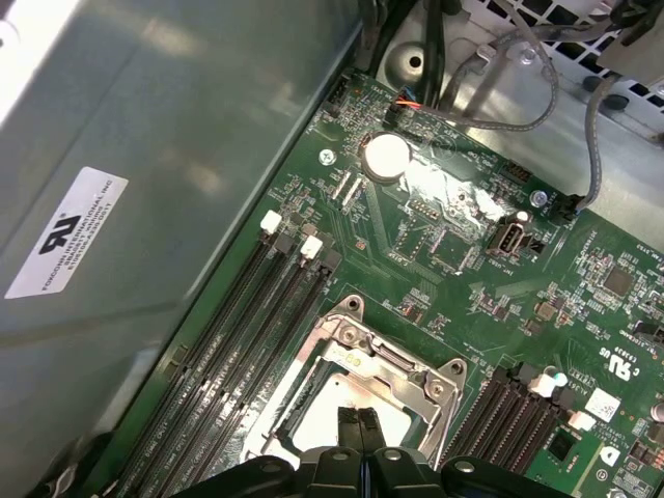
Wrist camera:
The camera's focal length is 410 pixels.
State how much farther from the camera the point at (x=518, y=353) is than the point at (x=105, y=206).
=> 9.9 cm
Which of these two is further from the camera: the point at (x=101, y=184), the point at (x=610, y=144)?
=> the point at (x=610, y=144)
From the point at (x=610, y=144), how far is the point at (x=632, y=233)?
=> 4.6 cm
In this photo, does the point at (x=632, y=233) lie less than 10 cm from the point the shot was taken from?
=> no
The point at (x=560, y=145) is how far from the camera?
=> 20.6 cm
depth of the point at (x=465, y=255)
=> 19.0 cm
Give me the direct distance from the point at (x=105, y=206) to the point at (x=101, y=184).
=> 0.8 cm
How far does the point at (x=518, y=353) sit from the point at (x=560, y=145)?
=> 10.6 cm
